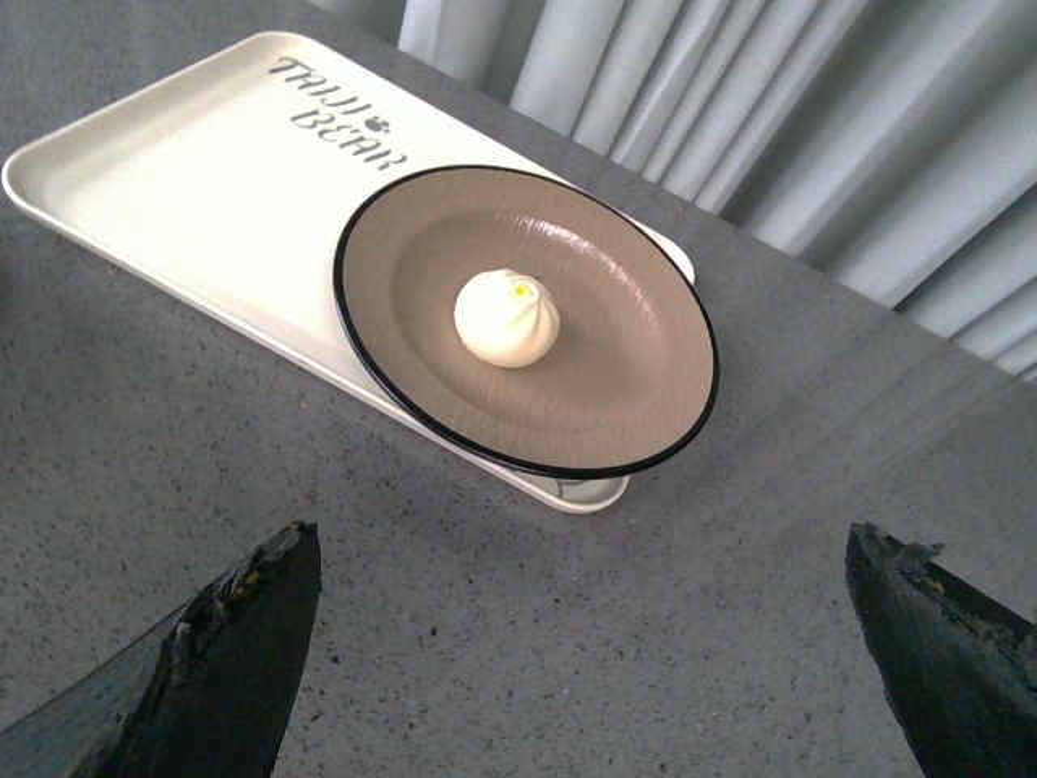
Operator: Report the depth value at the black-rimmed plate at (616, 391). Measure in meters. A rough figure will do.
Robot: The depth is 0.36 meters.
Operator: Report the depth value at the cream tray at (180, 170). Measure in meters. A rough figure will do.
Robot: The depth is 0.40 meters.
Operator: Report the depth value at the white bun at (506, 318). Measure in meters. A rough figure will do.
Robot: The depth is 0.33 meters.
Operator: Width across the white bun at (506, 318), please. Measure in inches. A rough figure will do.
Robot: 2 inches or so.
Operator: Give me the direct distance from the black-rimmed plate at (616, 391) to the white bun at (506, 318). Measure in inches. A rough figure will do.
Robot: Looks like 3 inches.
